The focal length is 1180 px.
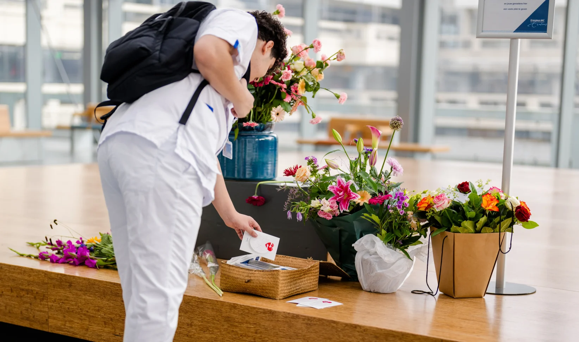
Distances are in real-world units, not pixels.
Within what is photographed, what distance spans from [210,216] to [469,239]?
154 cm

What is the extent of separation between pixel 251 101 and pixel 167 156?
436mm

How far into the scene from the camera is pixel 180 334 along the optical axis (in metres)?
3.85

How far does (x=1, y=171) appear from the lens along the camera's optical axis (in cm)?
1098

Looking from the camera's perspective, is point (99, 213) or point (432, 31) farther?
point (432, 31)

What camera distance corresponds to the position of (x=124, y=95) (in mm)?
2723

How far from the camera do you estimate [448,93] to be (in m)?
17.2

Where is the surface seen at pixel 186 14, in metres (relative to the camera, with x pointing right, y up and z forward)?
(-0.25, 0.38, 2.86)

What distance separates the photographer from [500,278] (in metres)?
4.14

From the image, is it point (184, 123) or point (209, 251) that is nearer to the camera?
point (184, 123)

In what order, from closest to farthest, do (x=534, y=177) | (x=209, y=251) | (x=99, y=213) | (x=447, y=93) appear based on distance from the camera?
(x=209, y=251) → (x=99, y=213) → (x=534, y=177) → (x=447, y=93)

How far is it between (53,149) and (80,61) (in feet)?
9.48

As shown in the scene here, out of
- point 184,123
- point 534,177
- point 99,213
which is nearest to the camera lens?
point 184,123

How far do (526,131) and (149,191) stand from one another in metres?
13.7

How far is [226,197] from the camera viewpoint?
11.0ft

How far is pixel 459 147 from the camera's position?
17.2 m

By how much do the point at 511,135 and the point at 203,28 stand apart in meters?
1.71

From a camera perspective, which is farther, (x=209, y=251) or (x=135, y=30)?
(x=209, y=251)

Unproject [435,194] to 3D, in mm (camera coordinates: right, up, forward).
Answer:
(478, -76, 3881)

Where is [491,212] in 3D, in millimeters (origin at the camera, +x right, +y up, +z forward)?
(646, -133, 3797)

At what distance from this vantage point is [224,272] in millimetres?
3977

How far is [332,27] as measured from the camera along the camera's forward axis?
18.9 m

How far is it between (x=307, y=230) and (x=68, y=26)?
1542cm
